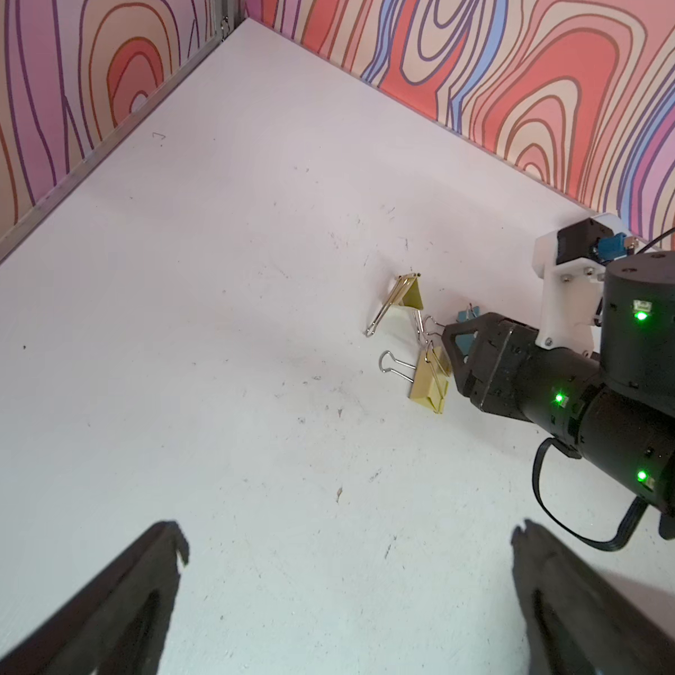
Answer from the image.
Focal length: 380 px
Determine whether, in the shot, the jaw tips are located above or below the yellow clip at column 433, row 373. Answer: Below.
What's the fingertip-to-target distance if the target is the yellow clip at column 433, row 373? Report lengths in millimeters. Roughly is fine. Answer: 274 millimeters.
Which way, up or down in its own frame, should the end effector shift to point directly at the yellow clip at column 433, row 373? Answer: Down.
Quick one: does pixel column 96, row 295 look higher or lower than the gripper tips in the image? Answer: Higher.
